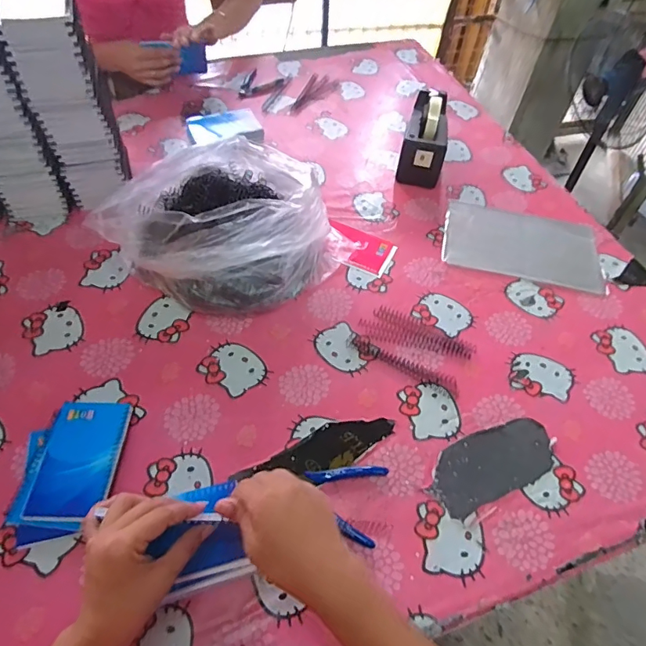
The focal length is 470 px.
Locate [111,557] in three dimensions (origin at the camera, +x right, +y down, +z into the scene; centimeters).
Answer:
(-16.1, 17.8, 35.8)

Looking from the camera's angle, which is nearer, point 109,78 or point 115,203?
point 115,203

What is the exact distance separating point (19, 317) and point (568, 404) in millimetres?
760

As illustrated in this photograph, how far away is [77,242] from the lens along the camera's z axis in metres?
0.761

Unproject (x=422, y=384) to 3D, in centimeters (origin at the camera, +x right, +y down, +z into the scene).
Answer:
(13.3, 8.3, 63.3)

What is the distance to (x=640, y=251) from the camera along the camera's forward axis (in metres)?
2.066

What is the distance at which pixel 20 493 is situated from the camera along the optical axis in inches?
19.98

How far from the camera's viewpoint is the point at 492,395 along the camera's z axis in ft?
2.059

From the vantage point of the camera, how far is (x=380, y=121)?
1020 mm

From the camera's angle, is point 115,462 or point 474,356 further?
point 474,356

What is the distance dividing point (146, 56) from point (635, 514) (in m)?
1.136

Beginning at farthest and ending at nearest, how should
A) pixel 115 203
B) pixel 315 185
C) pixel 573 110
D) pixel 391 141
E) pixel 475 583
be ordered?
pixel 573 110, pixel 391 141, pixel 115 203, pixel 315 185, pixel 475 583

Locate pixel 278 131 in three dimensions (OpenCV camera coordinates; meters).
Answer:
(-0.092, -0.395, 0.970)

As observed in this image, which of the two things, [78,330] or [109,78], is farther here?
[109,78]

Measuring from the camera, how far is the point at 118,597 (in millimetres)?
357

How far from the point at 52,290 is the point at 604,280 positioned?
86.0cm

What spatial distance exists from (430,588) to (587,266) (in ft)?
1.893

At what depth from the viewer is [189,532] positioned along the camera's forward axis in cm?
40.9

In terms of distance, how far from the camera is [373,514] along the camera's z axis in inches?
20.75

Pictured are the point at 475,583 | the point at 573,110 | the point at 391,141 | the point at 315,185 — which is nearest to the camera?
the point at 475,583

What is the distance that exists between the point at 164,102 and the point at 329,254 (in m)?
0.579

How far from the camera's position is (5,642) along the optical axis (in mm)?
445

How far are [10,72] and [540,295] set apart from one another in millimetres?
809
